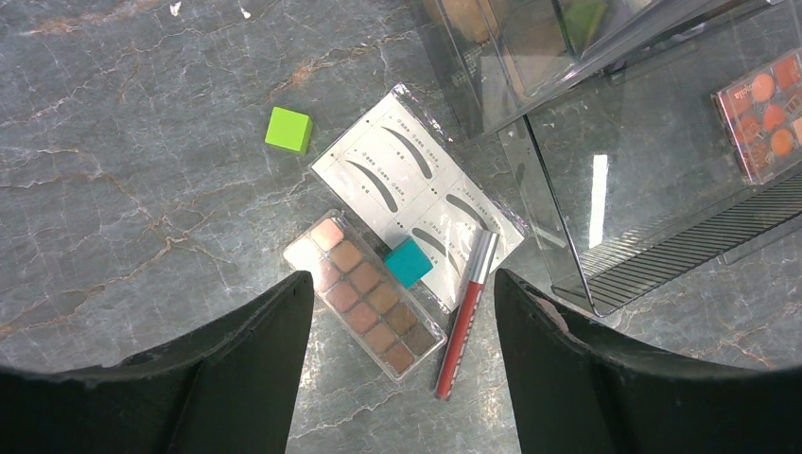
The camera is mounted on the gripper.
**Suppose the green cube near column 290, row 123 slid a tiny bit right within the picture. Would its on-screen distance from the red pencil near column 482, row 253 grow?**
No

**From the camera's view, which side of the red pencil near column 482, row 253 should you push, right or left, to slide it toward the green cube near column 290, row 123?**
Right

